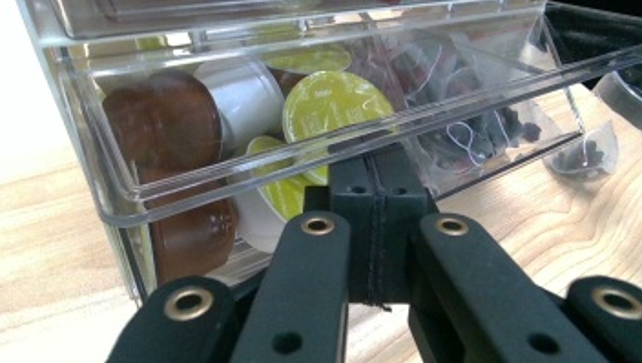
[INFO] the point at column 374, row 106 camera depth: 18.0 cm
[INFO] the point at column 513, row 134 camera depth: 24.2 cm
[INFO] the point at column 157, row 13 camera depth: 13.2 cm
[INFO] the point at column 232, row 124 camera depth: 18.0 cm
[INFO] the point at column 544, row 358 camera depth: 4.8 cm
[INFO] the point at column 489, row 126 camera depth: 24.4 cm
